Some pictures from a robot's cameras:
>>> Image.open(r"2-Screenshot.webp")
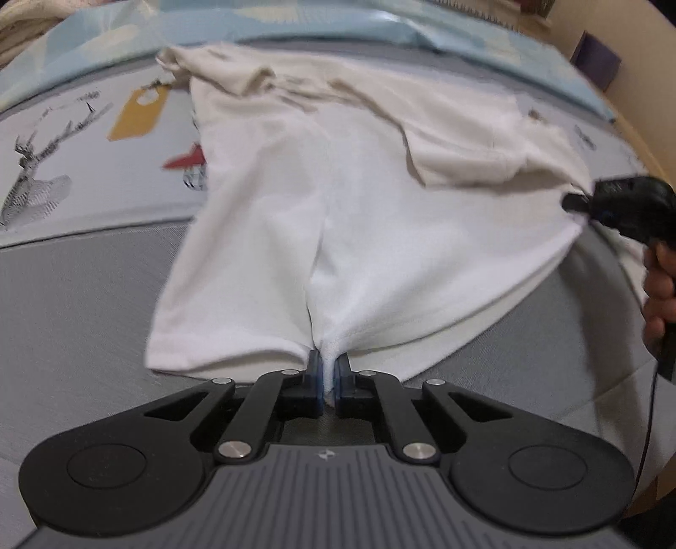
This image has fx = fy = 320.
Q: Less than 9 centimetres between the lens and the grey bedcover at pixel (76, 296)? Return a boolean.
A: False
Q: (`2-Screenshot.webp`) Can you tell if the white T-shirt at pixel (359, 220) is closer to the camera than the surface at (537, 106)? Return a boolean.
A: True
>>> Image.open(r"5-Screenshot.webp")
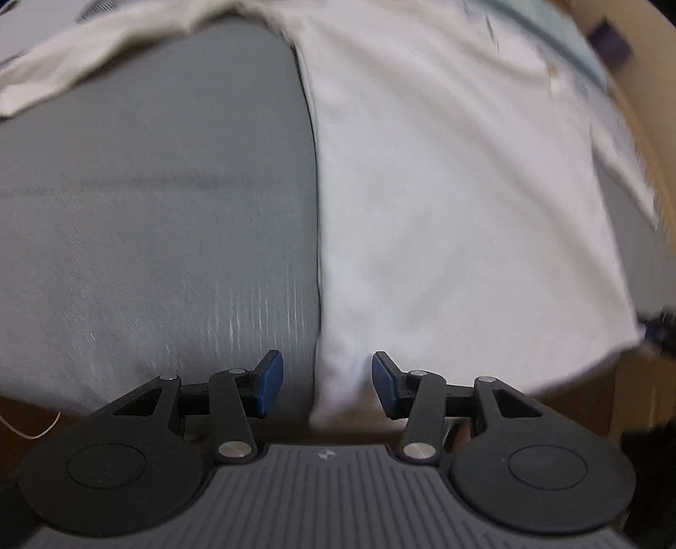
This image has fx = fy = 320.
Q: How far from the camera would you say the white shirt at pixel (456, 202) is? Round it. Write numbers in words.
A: Twenty-two centimetres.
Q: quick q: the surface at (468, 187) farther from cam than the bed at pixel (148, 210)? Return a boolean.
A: True
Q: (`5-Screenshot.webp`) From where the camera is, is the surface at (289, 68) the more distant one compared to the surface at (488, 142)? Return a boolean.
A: False
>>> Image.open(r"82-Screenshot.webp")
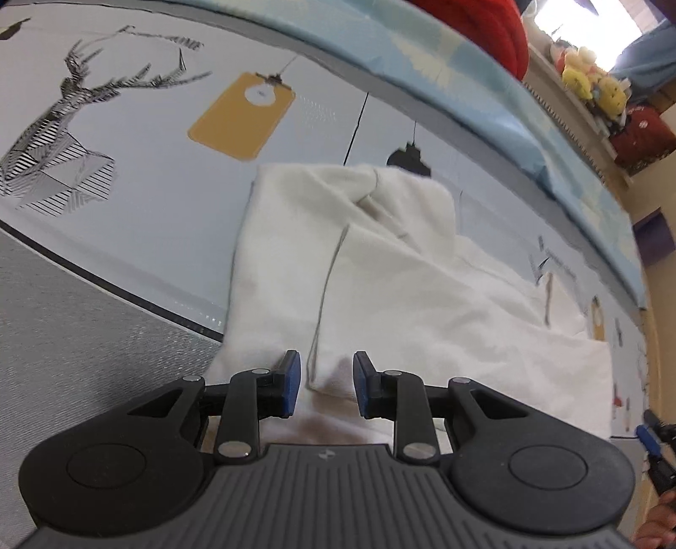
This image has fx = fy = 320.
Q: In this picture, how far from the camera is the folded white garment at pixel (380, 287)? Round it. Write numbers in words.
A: Nineteen centimetres.
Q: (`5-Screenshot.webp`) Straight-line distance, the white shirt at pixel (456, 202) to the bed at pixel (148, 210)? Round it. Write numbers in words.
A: Twenty-two centimetres.
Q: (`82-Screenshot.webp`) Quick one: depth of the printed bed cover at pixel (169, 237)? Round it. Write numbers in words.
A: Seventeen centimetres.
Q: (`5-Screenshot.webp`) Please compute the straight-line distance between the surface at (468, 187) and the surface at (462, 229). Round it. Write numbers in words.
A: Four centimetres.
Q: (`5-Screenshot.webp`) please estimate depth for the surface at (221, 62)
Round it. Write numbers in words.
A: Twenty centimetres.
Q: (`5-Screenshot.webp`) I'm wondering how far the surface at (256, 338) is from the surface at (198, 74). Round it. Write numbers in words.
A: Twenty-one centimetres.
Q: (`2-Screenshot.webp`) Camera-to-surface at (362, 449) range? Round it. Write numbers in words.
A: Six centimetres.
